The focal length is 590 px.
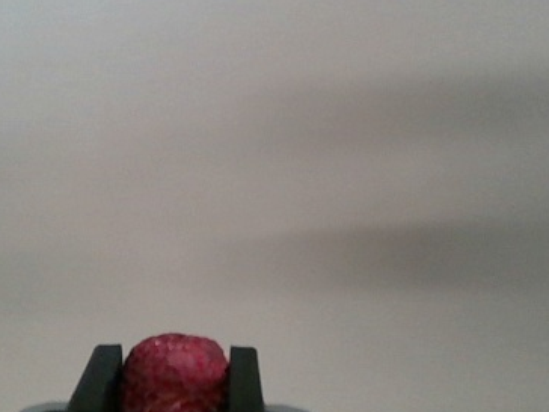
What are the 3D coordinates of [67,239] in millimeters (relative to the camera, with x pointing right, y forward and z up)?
(-119, 328, -19)

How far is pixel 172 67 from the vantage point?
0.29 metres

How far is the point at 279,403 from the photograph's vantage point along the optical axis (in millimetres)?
355

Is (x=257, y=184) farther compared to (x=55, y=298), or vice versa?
(x=55, y=298)

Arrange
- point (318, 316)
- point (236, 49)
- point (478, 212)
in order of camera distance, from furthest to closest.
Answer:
point (318, 316) > point (478, 212) > point (236, 49)

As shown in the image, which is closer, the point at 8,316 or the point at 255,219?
the point at 255,219

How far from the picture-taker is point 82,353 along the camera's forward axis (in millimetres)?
353

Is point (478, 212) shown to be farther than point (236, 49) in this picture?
Yes

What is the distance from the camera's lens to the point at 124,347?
1.143 ft

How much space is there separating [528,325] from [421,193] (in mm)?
94

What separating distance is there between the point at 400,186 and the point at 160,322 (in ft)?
0.51

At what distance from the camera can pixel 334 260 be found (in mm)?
322

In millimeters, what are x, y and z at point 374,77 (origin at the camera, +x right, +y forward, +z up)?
(49, 288, 63)

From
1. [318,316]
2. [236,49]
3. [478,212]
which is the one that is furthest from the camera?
[318,316]

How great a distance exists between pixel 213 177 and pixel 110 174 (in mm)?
57

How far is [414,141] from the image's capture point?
0.30 meters

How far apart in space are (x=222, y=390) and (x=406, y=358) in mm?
214

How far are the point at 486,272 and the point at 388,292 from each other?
51 mm

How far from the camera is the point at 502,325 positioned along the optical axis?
1.080 feet

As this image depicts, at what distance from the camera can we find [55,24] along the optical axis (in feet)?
0.94

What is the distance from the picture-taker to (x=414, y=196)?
0.31 m

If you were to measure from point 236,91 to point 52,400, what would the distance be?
230 mm

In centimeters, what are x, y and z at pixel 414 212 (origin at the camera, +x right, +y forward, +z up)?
(7.1, 31.1, -0.3)
